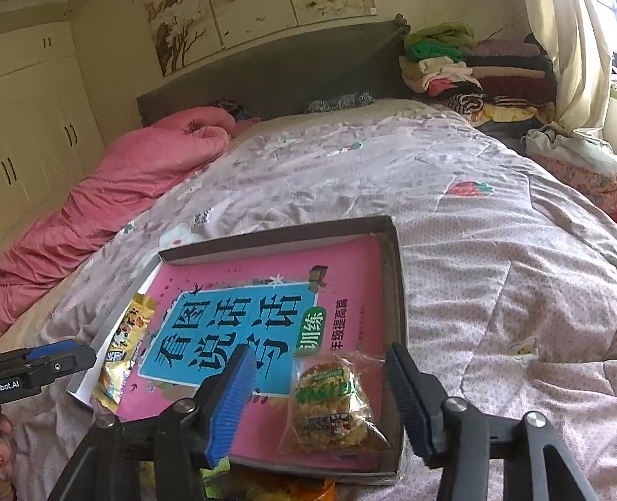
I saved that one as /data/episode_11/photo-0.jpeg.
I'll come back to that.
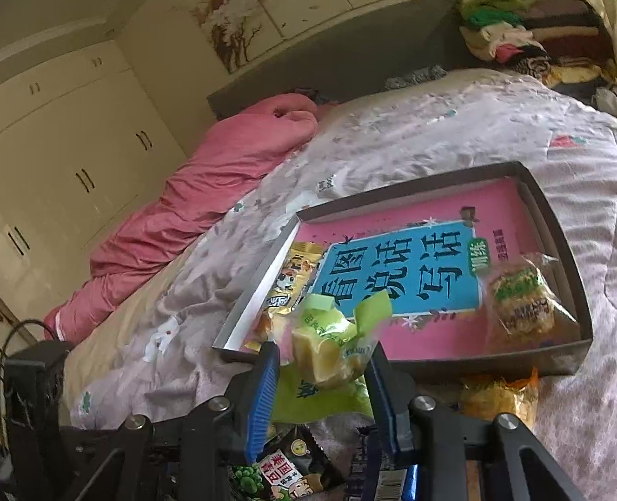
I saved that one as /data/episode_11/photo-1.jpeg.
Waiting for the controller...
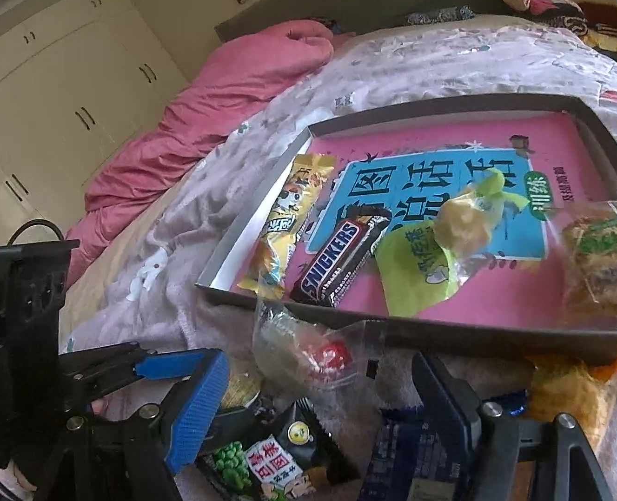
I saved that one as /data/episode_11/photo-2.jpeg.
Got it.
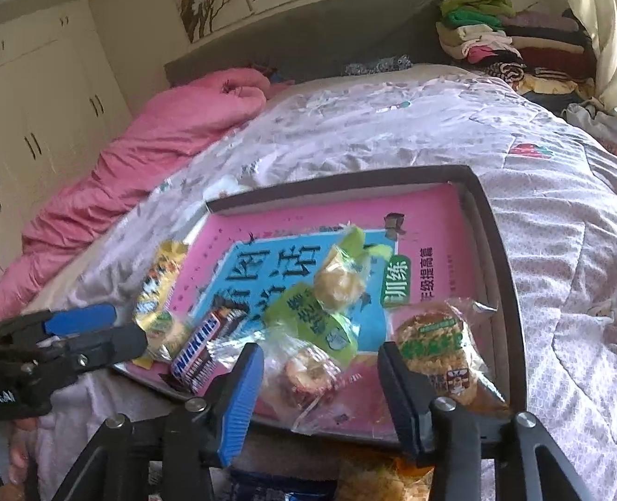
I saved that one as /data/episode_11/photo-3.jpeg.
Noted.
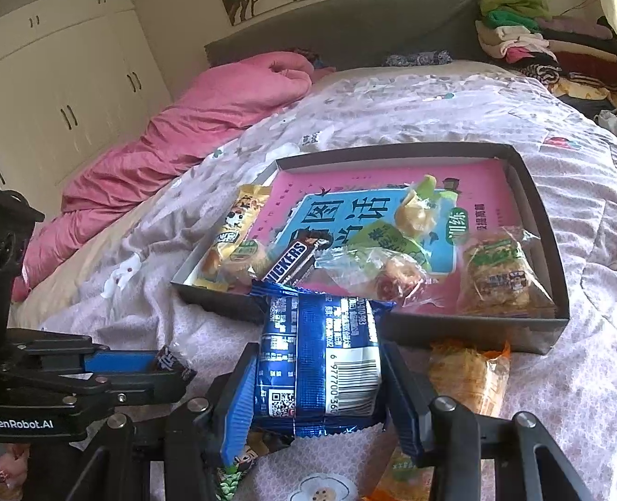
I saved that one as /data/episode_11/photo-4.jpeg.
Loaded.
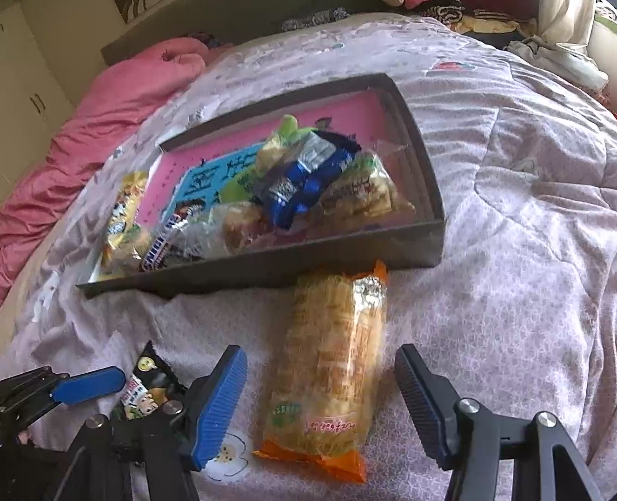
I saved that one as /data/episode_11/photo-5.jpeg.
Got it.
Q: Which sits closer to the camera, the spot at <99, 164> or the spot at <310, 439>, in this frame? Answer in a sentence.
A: Of the spot at <99, 164> and the spot at <310, 439>, the camera is closer to the spot at <310, 439>.
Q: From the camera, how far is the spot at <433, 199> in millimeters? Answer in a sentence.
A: The picture puts the spot at <433, 199> at a depth of 135mm.
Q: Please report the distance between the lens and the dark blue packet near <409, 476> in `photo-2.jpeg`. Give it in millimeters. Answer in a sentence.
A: Relative to the camera, the dark blue packet near <409, 476> in `photo-2.jpeg` sits at a depth of 78mm.
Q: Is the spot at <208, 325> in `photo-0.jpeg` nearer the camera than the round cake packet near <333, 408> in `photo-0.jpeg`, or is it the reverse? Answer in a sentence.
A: Between the round cake packet near <333, 408> in `photo-0.jpeg` and the spot at <208, 325> in `photo-0.jpeg`, the nearer to the camera turns out to be the round cake packet near <333, 408> in `photo-0.jpeg`.
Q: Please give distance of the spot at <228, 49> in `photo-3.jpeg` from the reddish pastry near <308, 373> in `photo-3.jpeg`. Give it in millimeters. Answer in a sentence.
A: The spot at <228, 49> in `photo-3.jpeg` and the reddish pastry near <308, 373> in `photo-3.jpeg` sit about 2367mm from each other.
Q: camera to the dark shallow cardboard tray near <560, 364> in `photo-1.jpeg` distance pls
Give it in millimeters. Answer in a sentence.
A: The distance between the lens and the dark shallow cardboard tray near <560, 364> in `photo-1.jpeg` is 103mm.
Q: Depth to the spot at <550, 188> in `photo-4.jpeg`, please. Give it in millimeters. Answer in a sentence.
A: The spot at <550, 188> in `photo-4.jpeg` lies at roughly 212mm from the camera.
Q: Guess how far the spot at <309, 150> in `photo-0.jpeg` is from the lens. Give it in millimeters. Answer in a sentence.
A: The spot at <309, 150> in `photo-0.jpeg` lies at roughly 710mm from the camera.
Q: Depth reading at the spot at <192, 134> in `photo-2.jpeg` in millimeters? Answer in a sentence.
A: The scene depth at the spot at <192, 134> in `photo-2.jpeg` is 641mm.
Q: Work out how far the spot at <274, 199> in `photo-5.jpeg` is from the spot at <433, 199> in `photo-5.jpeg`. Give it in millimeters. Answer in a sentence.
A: distance from the spot at <274, 199> in `photo-5.jpeg` to the spot at <433, 199> in `photo-5.jpeg` is roughly 81mm
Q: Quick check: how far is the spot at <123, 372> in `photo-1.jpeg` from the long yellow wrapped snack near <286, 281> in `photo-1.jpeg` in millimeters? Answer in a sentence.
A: The direct distance between the spot at <123, 372> in `photo-1.jpeg` and the long yellow wrapped snack near <286, 281> in `photo-1.jpeg` works out to 308mm.
